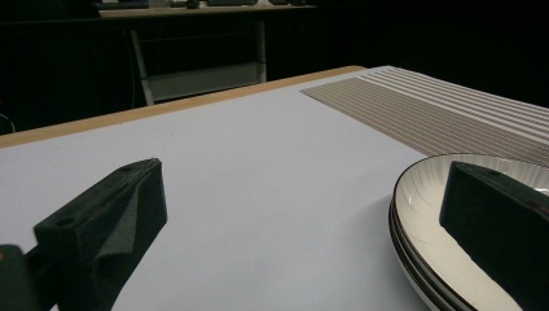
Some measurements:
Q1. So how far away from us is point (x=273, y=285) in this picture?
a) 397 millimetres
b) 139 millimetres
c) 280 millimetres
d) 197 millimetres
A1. d

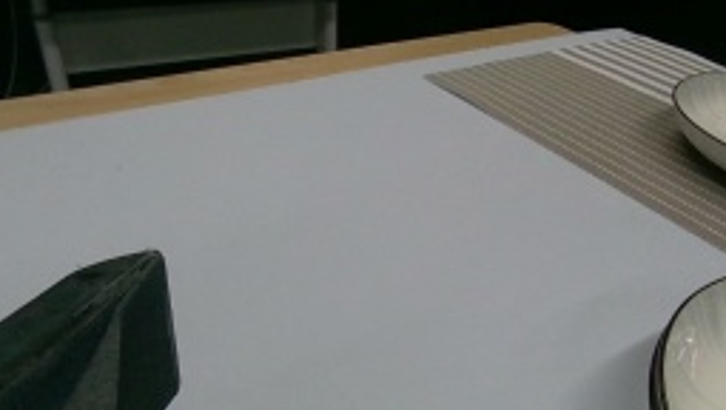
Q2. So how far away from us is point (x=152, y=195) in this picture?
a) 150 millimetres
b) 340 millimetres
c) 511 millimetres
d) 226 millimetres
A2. b

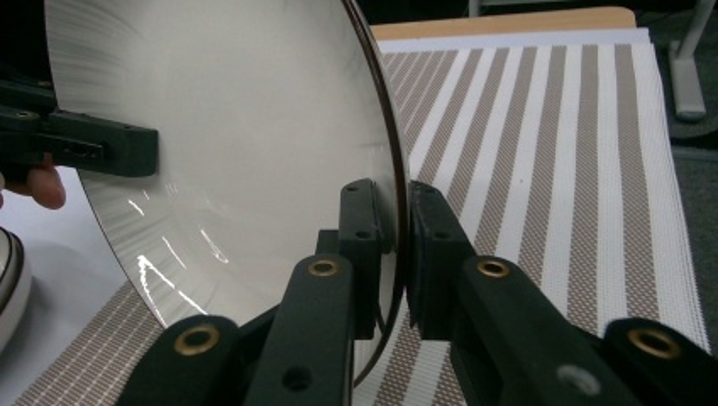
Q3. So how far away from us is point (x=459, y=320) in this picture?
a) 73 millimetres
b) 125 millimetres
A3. a

